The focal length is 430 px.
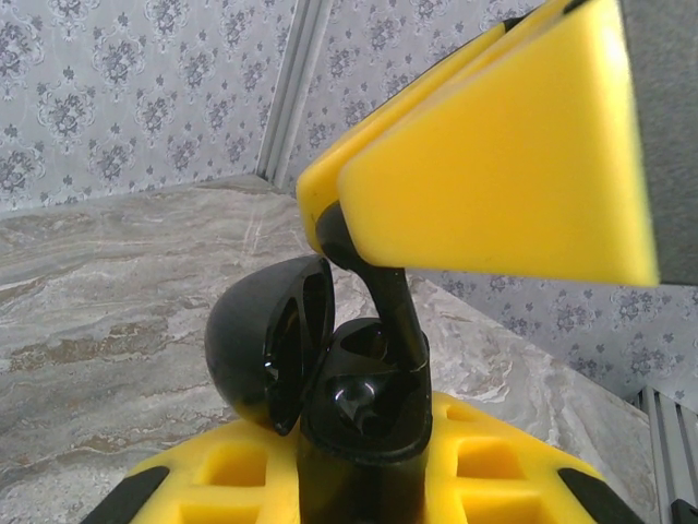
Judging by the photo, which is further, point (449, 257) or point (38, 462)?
point (38, 462)

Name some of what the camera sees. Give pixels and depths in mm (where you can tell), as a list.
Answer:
- small black stemmed earbud (395,312): 71 mm
- glossy black rounded charging case (364,436)

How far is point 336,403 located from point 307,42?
2.543 ft

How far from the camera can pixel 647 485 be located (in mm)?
446

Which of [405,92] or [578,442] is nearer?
[405,92]

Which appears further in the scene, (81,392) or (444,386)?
(444,386)

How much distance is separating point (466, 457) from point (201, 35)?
0.662 metres

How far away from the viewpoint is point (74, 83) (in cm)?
48.0

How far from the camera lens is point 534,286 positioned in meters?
0.664

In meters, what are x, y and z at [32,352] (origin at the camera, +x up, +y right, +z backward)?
(-0.071, -0.255, -0.335)

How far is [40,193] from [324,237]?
1.905 feet

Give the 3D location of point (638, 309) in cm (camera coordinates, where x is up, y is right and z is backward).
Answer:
(-6.6, 40.2, -59.9)

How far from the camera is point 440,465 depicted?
6.1 cm

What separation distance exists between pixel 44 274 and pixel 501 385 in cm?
50.0

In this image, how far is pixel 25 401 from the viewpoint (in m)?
0.301

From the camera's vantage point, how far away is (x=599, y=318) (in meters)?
0.629

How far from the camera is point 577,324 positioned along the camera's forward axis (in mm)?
647

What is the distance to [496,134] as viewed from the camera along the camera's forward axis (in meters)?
0.051
